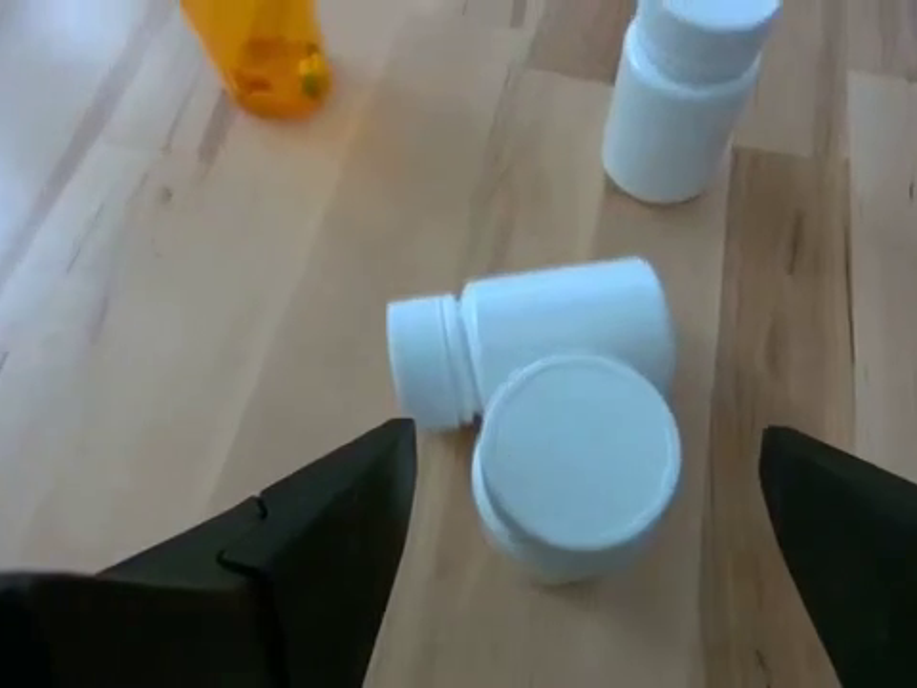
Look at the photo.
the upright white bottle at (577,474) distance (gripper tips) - 0.6 centimetres
